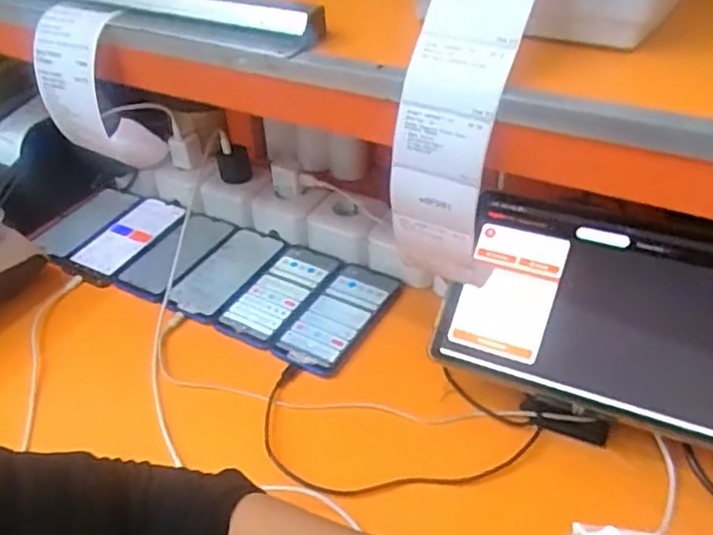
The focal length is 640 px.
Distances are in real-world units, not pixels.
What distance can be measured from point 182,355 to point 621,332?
18.05 inches

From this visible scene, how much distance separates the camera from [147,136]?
2.145 feet

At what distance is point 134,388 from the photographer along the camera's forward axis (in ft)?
2.28

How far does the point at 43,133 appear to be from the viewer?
83.1 cm

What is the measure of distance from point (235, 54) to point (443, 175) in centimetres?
18.1

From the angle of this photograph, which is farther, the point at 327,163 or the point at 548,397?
the point at 327,163

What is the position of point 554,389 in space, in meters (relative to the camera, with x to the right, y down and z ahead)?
(0.164, 0.103, 0.561)

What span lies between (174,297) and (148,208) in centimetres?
19.5

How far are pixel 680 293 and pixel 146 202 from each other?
0.65 meters

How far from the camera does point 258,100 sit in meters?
0.49

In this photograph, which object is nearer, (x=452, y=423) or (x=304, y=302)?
(x=452, y=423)

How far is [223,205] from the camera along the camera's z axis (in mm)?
835

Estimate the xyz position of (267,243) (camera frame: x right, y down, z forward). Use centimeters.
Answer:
(-11.2, -3.0, 80.1)

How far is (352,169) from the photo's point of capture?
2.788ft

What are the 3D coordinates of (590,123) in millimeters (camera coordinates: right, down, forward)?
(129, -79, 382)

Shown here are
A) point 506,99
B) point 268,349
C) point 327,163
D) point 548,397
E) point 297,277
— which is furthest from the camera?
point 327,163

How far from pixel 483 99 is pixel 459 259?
5.02 inches

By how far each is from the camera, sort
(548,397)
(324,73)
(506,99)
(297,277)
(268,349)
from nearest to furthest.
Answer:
(506,99) < (324,73) < (548,397) < (268,349) < (297,277)

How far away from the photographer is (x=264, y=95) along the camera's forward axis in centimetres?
47.7

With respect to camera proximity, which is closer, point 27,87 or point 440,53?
point 440,53

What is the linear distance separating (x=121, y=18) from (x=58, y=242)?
0.40m

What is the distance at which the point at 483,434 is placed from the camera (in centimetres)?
59.1

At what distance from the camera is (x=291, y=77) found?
46.6cm
